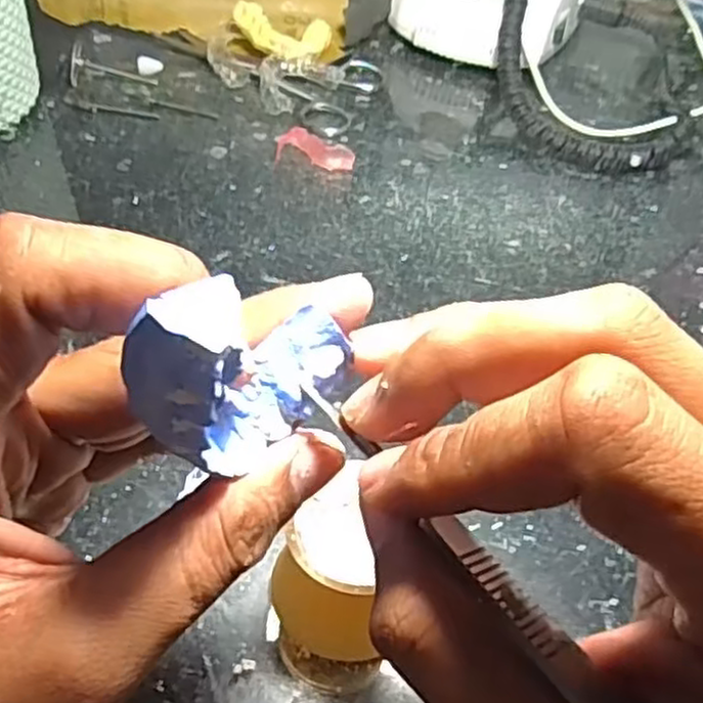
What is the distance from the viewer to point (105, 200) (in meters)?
0.380

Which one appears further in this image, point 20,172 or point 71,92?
point 71,92

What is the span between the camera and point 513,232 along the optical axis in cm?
39.5

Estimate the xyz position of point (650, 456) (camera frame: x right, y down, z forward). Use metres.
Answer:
(0.041, 0.015, 0.105)

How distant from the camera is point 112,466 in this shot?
189 millimetres

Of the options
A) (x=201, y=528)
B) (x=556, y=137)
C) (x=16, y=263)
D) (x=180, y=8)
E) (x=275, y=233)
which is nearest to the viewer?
(x=16, y=263)

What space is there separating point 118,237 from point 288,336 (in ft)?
0.142

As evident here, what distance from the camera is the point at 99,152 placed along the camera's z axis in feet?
1.325

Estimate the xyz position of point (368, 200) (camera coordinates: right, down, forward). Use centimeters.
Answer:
(0.8, -7.6, 39.9)

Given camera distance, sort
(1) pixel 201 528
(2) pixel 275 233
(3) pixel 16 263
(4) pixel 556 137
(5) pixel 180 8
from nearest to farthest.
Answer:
(3) pixel 16 263
(1) pixel 201 528
(2) pixel 275 233
(4) pixel 556 137
(5) pixel 180 8

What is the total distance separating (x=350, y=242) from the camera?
1.245 ft

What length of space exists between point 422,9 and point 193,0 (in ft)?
0.444

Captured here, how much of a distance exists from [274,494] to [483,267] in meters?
0.247

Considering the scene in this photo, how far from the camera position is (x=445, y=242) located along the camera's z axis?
0.387 meters

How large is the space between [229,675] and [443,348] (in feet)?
0.502

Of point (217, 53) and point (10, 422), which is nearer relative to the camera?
point (10, 422)

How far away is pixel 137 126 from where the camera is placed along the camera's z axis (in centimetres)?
42.1

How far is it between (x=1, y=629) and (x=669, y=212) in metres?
0.385

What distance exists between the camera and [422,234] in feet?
1.270

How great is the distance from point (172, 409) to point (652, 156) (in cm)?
37.4

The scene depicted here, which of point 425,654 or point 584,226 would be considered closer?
point 425,654

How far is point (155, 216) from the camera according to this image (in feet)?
1.236

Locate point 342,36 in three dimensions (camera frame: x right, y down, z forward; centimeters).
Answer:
(-0.6, -19.0, 48.7)
